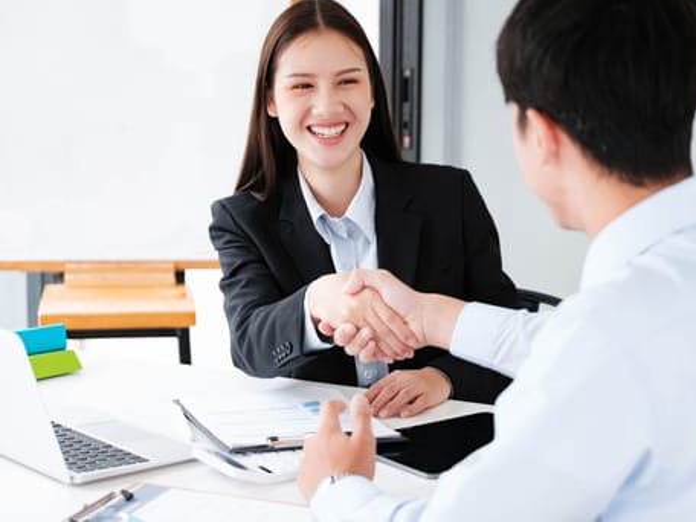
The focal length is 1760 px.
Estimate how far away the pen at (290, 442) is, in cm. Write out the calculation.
Opposite edges: (267, 441), (306, 439)
Actual span parallel to the image plane ~ 4.5 cm
Span in pixels = sqrt((306 - 267)**2 + (441 - 439)**2) = 39 px
Distance = focal length * actual span / span in pixels = 1760 * 4.5 / 39 = 203.1 cm
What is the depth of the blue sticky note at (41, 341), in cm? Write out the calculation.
Opposite edges: (19, 338), (66, 331)
Actual span parallel to the image plane ~ 6.4 cm
Span in pixels = sqrt((66 - 19)**2 + (338 - 331)**2) = 48 px
Distance = focal length * actual span / span in pixels = 1760 * 6.4 / 48 = 234.7 cm
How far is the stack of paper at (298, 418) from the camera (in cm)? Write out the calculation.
Opposite edges: (175, 400), (401, 439)
Actual span parallel to the image plane ~ 27.6 cm
Span in pixels = sqrt((401 - 175)**2 + (439 - 400)**2) = 229 px
Distance = focal length * actual span / span in pixels = 1760 * 27.6 / 229 = 212.1 cm
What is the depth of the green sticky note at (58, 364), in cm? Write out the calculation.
Opposite edges: (31, 368), (79, 360)
Actual span parallel to the image plane ~ 6.5 cm
Span in pixels = sqrt((79 - 31)**2 + (368 - 360)**2) = 49 px
Distance = focal length * actual span / span in pixels = 1760 * 6.5 / 49 = 233.5 cm
